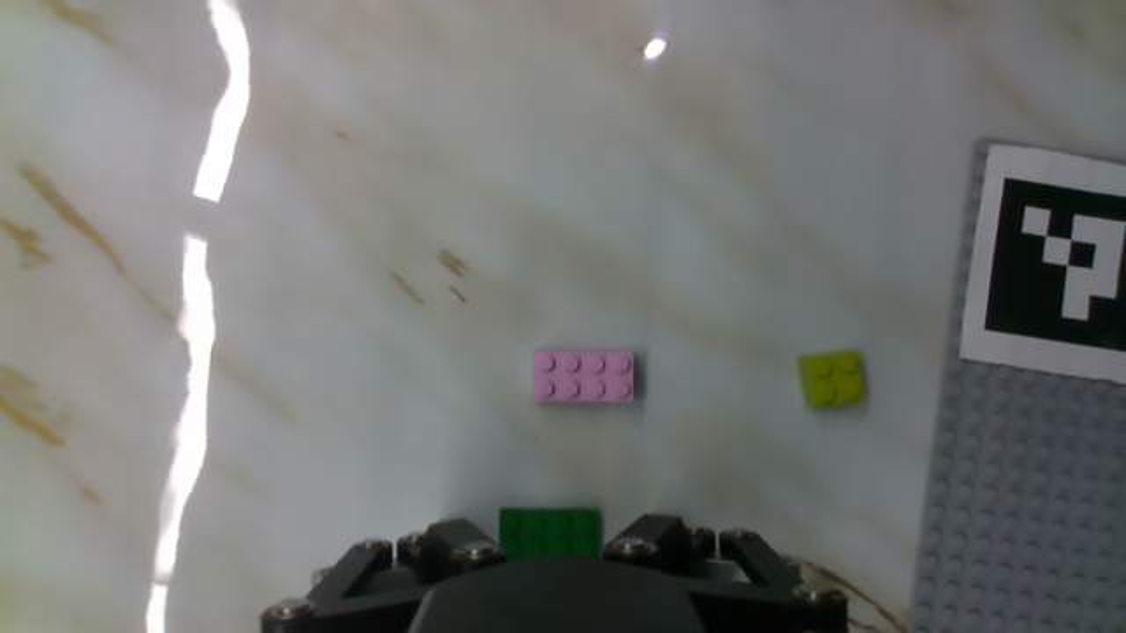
Jaw opening for the pink brick? I need it in m. Return JSON.
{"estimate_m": 0.016}
What's the depth to the pink brick? I need it in m. Return JSON.
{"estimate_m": 0.250}
What does the pink brick measure lengthwise? I need it in m. Return JSON.
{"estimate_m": 0.031}
